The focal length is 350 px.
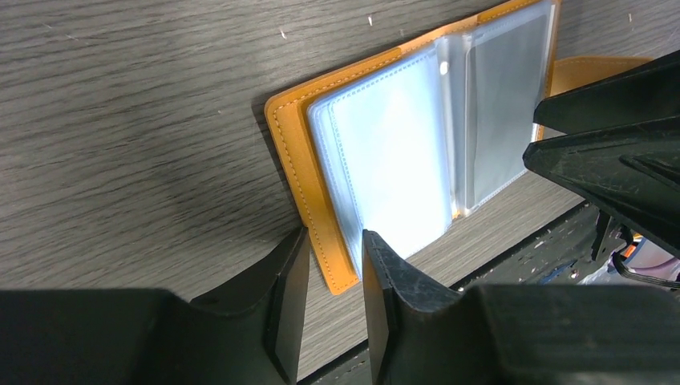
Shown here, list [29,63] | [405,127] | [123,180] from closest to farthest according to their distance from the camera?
1. [29,63]
2. [123,180]
3. [405,127]

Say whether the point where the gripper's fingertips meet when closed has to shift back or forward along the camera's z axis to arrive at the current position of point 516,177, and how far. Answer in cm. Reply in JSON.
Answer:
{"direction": "forward", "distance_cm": 5.5}

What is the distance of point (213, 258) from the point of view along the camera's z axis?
134mm

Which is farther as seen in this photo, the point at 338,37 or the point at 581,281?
the point at 581,281

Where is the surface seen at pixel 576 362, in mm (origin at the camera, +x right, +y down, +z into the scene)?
(20, 14, 29)

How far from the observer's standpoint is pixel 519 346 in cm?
3.0

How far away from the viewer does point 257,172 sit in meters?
0.129

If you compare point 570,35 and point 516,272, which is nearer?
point 570,35

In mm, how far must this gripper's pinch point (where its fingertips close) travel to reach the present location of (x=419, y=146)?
56

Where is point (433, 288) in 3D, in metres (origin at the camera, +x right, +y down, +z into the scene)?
(0.022, 0.022, 0.081)

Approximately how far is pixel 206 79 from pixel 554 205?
0.881ft

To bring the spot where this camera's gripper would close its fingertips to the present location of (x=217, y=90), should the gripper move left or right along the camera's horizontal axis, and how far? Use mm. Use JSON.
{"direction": "left", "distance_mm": 36}

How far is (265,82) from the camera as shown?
0.383ft

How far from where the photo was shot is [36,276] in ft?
0.345

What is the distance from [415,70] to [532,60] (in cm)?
7.4

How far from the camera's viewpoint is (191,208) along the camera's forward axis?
12.1 centimetres

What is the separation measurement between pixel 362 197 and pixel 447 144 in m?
0.051

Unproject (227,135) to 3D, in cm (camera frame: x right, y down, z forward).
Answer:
(-3.8, -2.0, 11.7)

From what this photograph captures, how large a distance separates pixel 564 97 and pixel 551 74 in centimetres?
1.8

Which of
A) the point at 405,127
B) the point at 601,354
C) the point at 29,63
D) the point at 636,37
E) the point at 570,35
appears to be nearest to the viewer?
the point at 601,354

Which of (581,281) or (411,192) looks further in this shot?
(581,281)

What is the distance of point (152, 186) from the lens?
0.112 meters

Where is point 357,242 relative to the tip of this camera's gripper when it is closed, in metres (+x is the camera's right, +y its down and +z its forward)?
(0.011, 0.004, 0.011)

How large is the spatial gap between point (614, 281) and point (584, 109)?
0.351m

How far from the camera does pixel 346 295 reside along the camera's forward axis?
0.184m

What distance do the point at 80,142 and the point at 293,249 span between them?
0.069 metres

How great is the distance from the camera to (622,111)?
168mm
